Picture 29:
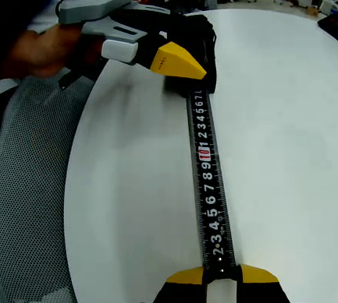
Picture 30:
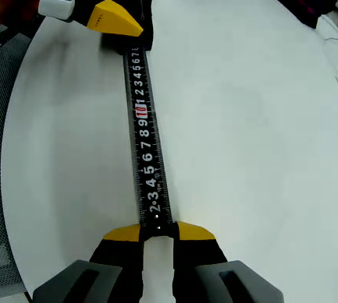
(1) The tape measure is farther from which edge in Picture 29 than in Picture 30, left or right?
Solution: left
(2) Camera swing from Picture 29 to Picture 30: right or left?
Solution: right
